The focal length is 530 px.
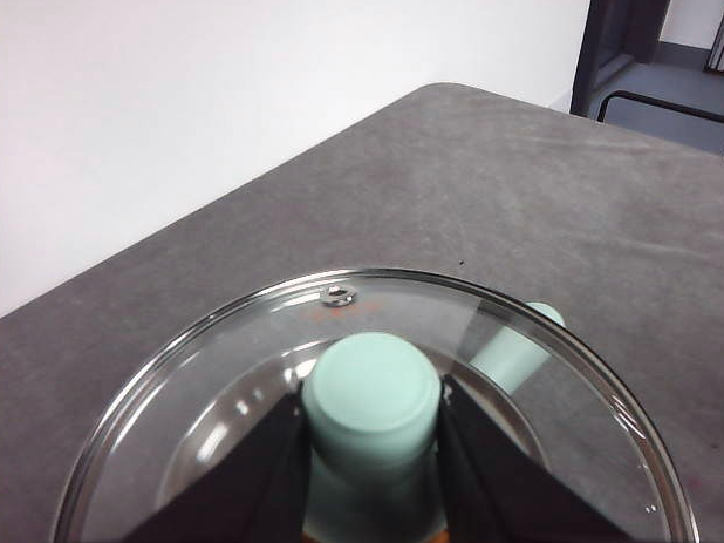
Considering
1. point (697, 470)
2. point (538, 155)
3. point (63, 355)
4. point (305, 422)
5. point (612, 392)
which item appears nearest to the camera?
point (305, 422)

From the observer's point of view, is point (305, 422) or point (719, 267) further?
point (719, 267)

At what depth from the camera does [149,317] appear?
1.585ft

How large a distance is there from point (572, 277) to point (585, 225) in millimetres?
86

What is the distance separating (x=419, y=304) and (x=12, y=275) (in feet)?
1.465

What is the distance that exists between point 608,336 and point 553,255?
0.109 m

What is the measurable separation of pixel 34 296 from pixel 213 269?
6.56 inches

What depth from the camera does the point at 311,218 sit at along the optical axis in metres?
0.588

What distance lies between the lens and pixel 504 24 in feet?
3.109

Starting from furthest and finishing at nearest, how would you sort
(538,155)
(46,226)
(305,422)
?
1. (538,155)
2. (46,226)
3. (305,422)

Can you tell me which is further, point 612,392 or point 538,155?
point 538,155

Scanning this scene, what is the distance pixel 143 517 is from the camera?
0.151 meters

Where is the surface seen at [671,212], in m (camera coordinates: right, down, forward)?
(0.336, -0.064, 0.573)

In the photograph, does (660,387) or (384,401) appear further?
(660,387)

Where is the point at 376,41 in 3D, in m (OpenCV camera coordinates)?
(0.020, -0.310, 0.718)

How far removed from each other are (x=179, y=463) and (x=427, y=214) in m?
0.457

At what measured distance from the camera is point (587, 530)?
6.7 cm

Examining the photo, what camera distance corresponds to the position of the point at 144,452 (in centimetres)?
16.0

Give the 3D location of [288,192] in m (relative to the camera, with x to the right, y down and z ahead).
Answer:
(-0.086, -0.092, 0.626)

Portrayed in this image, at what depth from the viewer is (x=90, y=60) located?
1.515 ft

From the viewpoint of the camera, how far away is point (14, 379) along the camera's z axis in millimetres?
439

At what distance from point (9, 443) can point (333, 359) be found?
0.388 meters

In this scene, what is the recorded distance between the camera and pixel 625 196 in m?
0.599
